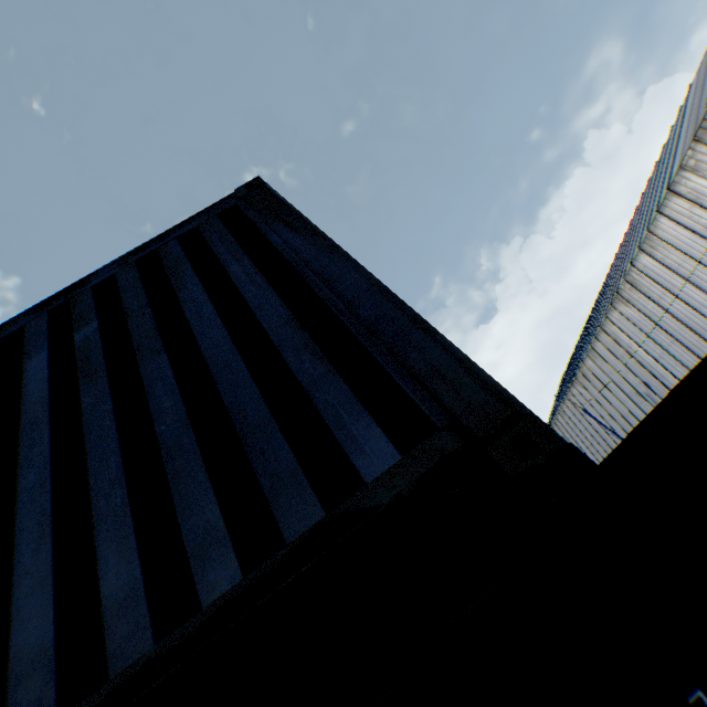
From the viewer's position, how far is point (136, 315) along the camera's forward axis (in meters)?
2.34

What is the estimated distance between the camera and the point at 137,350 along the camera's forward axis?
2.14 meters

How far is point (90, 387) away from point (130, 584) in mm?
1196

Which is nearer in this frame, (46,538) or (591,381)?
(46,538)

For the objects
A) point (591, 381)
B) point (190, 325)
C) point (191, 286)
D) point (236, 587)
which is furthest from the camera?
point (591, 381)

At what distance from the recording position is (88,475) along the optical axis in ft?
5.60

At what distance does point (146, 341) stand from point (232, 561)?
1.45 metres

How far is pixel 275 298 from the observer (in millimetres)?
2094

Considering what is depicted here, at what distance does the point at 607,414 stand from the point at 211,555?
4299 cm

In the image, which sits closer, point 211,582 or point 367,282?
point 211,582

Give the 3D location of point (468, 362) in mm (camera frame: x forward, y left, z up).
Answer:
(1522, -497, -40)

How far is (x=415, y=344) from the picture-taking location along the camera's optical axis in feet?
5.40

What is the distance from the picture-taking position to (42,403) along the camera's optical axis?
81.8 inches

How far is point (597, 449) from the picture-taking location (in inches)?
1561

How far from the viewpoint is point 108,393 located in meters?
1.99

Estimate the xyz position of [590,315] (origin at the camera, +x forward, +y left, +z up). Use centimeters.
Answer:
(4309, -2889, 465)

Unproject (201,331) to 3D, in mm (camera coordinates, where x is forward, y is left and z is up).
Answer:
(2090, 898, 127)

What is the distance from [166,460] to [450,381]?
1341 millimetres

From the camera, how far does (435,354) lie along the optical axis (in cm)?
159

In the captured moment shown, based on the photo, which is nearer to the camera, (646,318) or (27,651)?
(27,651)

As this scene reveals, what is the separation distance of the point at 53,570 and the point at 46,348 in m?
1.54

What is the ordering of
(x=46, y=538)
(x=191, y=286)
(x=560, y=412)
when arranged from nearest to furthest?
(x=46, y=538), (x=191, y=286), (x=560, y=412)

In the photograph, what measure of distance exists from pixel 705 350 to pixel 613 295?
7.49m
